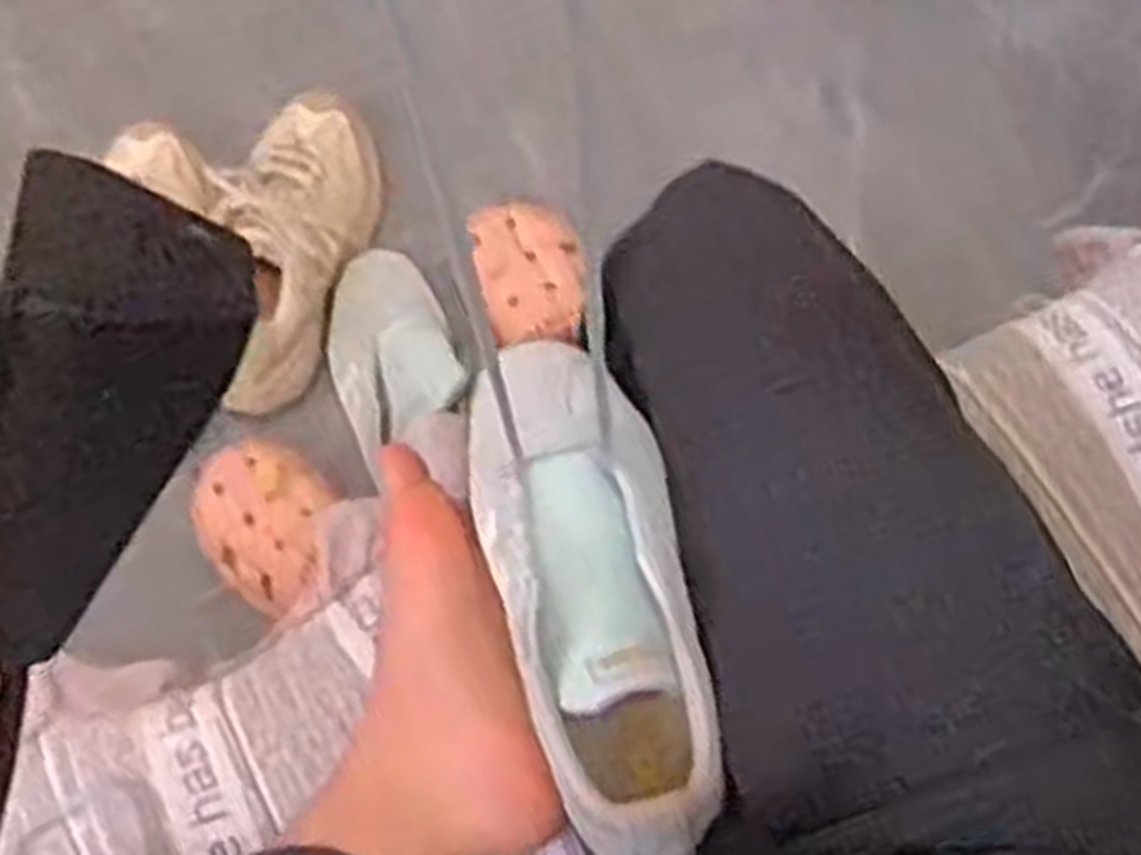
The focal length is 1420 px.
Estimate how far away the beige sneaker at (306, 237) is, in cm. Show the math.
Opposite edges: (349, 103), (223, 406)
True span across the view ≈ 25.3 cm
Span in the image = √((349 − 223)² + (406 − 103)²) = 328 px
Depth = focal length × true span ÷ span in the image = 1420 × 25.3 ÷ 328 = 109.5 cm
